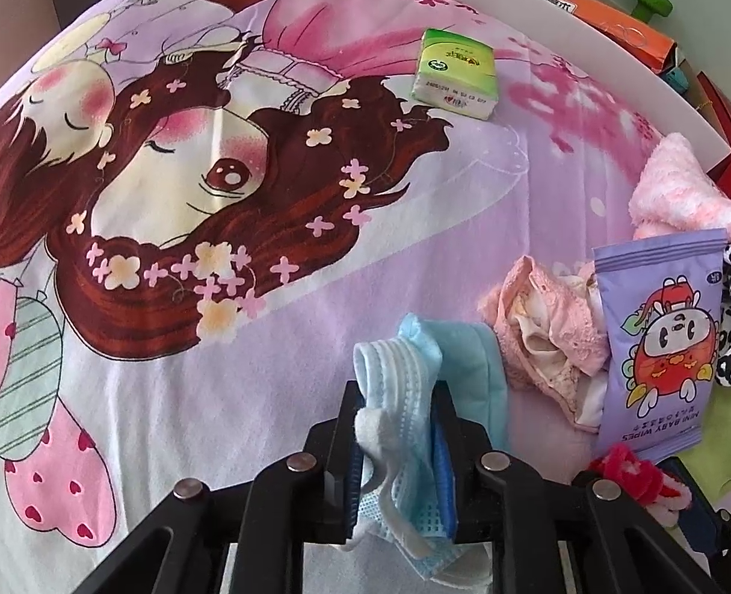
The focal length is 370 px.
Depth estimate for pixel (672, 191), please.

12 centimetres.

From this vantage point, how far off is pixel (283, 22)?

20 centimetres.

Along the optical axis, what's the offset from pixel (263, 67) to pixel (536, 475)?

-11 centimetres.

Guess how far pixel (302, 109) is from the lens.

17 centimetres.

